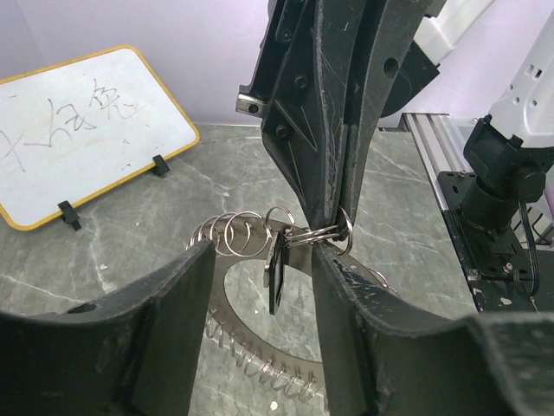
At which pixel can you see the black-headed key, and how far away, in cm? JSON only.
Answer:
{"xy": [277, 276], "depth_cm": 15.4}

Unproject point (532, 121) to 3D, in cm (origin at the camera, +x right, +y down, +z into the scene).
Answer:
(25.6, -8.8, 33.4)

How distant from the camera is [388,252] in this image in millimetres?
439

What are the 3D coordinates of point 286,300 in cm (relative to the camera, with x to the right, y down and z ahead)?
(1.2, 10.4, 39.2)

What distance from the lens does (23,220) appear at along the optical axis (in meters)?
0.434

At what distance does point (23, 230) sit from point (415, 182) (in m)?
0.560

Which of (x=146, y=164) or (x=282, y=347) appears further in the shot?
(x=146, y=164)

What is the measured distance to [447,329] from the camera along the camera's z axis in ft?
0.119

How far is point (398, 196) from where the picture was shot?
0.514 m

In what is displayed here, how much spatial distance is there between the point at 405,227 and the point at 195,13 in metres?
0.495

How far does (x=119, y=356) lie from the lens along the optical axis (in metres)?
0.062

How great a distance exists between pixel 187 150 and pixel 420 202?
0.395 meters

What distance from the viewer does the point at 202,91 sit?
677 millimetres

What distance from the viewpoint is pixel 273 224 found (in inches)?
6.04

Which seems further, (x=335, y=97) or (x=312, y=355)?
(x=312, y=355)

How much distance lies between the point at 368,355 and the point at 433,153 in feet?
1.978

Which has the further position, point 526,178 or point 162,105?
point 162,105

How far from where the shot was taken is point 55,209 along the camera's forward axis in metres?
0.453
